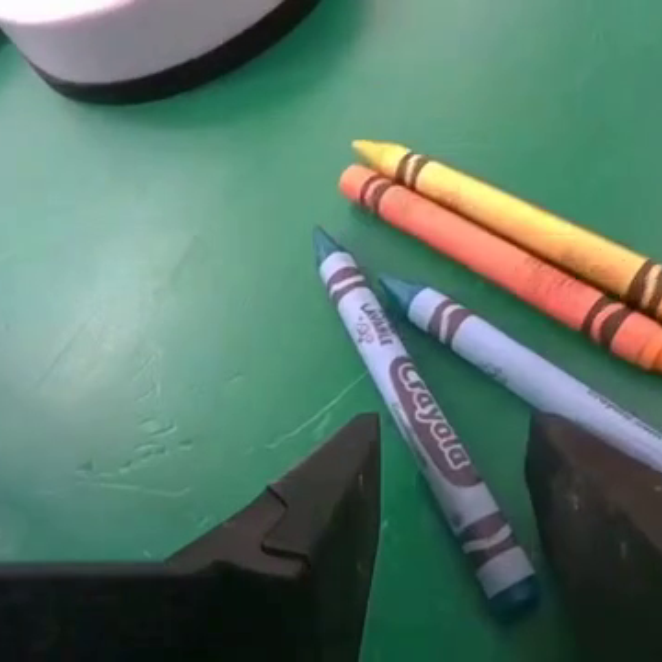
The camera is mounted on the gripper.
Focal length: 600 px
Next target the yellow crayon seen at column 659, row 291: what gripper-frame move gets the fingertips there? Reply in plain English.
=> In gripper coordinates, the offset from the fingertips to the yellow crayon seen at column 659, row 291 is 3.6 centimetres to the right, 2.6 centimetres up and 0.7 centimetres forward.
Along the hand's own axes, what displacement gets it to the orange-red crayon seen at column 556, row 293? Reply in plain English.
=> I can touch the orange-red crayon seen at column 556, row 293 with my fingertips by moving 1.9 centimetres to the right, 2.5 centimetres up and 1.2 centimetres forward.
